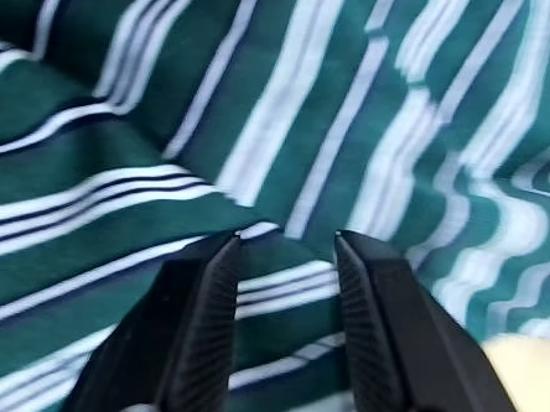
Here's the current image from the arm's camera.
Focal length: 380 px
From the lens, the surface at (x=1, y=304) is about 3.8 inches away.
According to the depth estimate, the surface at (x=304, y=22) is 4.3 inches from the camera.
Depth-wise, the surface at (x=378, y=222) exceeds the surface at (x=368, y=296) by 1.8 inches.
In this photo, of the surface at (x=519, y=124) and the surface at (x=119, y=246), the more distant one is the surface at (x=519, y=124).
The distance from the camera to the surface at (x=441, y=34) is 4.8 inches.
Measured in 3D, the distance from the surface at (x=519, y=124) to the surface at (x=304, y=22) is 3.1 inches.
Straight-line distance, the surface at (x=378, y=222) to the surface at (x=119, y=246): 2.9 inches.
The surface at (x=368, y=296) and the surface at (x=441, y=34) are 3.9 inches apart.
